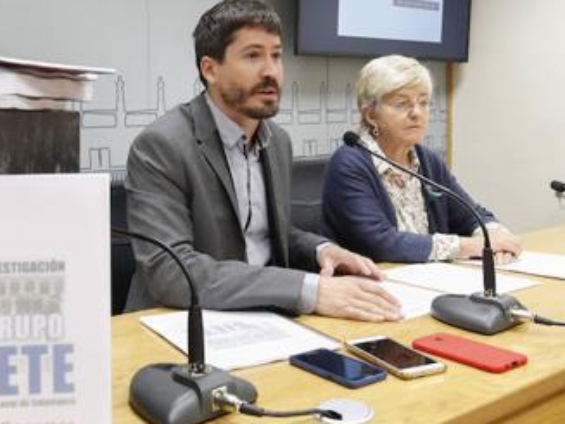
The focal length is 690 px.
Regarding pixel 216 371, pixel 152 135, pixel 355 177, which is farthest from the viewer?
pixel 355 177

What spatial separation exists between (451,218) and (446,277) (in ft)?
2.63

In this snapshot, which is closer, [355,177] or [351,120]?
[355,177]

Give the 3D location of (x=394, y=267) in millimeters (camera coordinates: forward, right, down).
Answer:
(1642, 261, 127)

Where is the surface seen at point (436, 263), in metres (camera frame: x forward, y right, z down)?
(1.67, 0.36, 0.12)

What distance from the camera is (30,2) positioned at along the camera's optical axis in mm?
2311

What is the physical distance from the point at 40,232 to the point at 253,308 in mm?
740

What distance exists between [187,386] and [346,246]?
1.25 m

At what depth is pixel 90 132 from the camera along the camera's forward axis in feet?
8.22

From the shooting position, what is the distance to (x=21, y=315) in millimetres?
491

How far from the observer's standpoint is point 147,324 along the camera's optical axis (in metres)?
1.12

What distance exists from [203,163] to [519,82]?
99.1 inches

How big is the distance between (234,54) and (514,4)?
2.37 metres

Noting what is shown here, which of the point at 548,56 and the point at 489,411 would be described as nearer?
the point at 489,411

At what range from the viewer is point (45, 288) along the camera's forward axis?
491mm

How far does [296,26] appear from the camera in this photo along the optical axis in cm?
302

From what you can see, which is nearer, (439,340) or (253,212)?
(439,340)

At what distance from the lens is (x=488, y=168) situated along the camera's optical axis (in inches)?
148

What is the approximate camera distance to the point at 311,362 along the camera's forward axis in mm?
925

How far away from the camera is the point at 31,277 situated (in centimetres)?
49

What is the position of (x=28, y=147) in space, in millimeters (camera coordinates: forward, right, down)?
(582, -218, -55)

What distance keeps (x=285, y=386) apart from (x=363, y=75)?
144 centimetres

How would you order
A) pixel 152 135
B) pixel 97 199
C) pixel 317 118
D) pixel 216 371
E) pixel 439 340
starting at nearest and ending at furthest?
pixel 97 199 → pixel 216 371 → pixel 439 340 → pixel 152 135 → pixel 317 118
